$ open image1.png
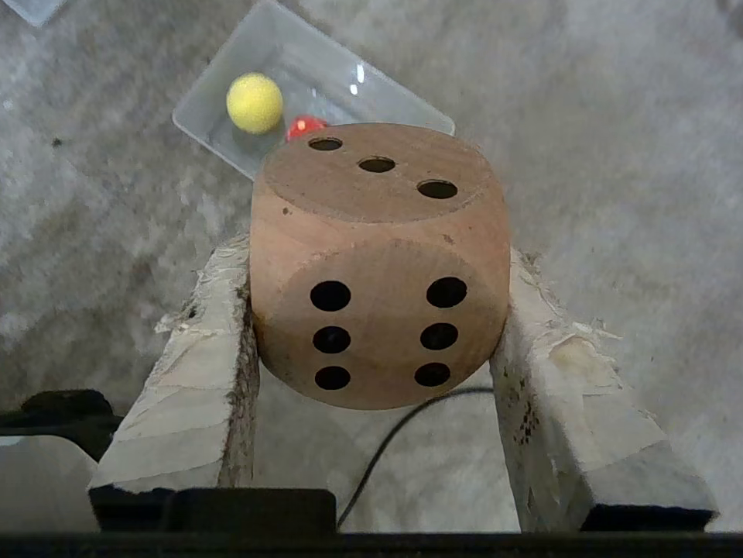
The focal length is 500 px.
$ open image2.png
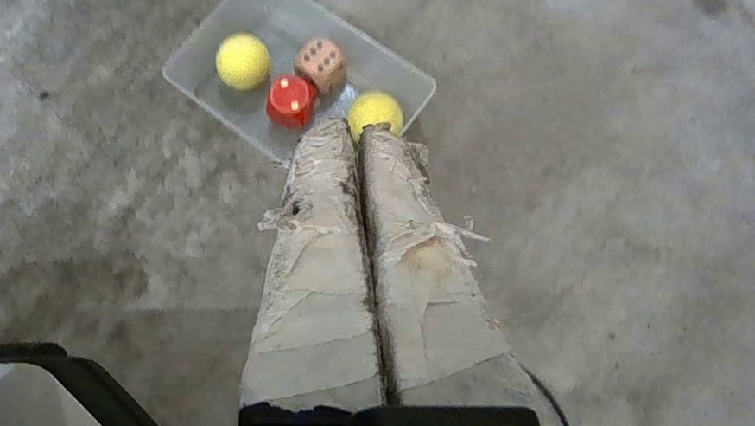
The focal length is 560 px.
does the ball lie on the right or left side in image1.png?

Left.

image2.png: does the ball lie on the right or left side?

Left.

